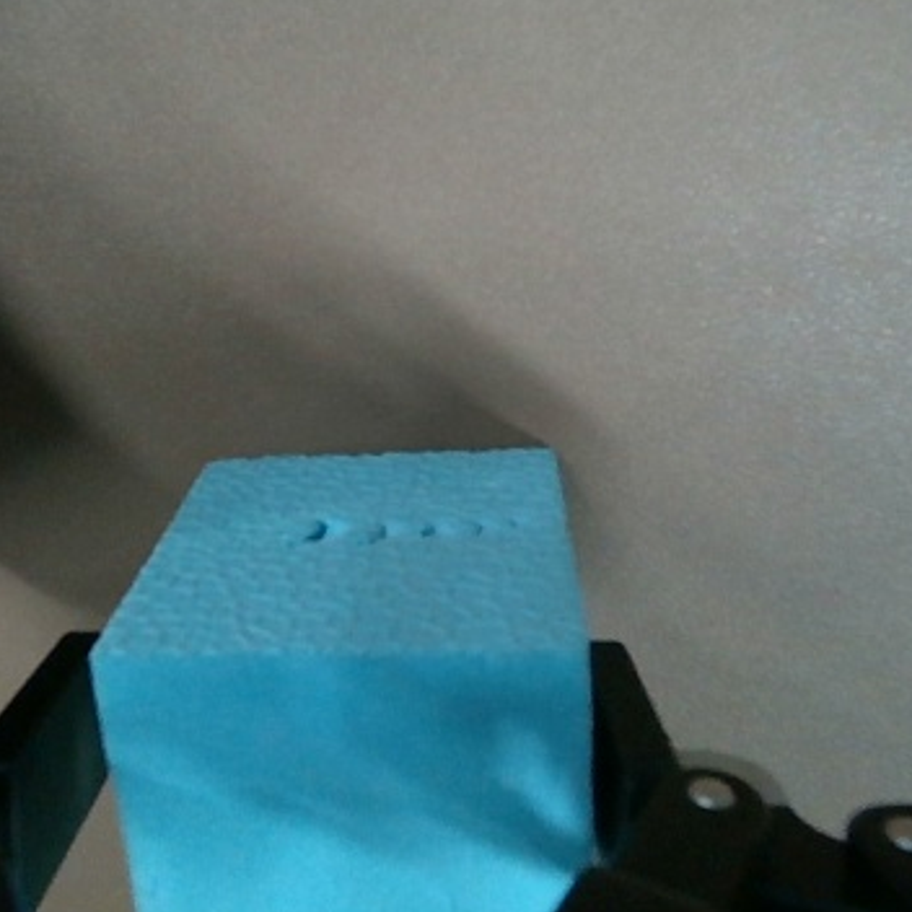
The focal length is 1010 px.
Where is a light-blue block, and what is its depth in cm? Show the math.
Position in the image: (343, 654)
Opposite edges: (98, 709), (585, 692)
Size in pixels = √((585 - 98)² + (709 - 692)²) = 487 px
Real size ≈ 5.6 cm
Depth = focal length × real size / size in pixels = 1010 × 5.6 / 487 = 11.6 cm
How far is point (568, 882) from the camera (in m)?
0.12
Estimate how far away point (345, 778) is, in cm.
11.6
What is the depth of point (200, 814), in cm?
11.8
